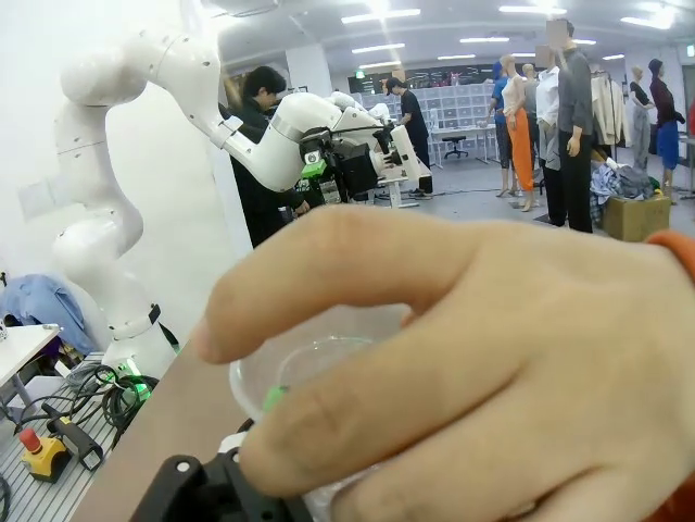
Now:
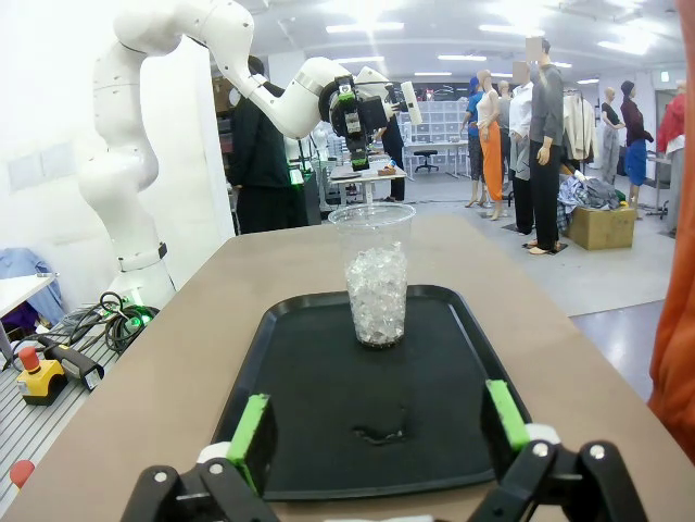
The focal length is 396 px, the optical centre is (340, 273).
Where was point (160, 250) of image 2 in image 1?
[150, 315]
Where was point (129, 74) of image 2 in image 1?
[91, 133]
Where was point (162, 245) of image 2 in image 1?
[153, 308]
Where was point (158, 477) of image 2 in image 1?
on the gripper
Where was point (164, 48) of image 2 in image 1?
[127, 95]
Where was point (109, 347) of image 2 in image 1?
[107, 420]
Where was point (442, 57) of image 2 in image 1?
[464, 40]
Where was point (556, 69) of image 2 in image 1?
[581, 52]
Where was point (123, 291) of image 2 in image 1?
[118, 359]
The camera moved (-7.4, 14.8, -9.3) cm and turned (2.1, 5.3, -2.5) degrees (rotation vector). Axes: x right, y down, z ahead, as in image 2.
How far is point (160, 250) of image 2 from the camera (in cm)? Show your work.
Match in image 1: (150, 315)
Lens distortion: too large to triangulate
Depth by eye ≈ 84.2 cm
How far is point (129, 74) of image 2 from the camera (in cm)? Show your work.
Match in image 1: (91, 133)
Lens distortion: too large to triangulate
Depth by eye ≈ 65.8 cm
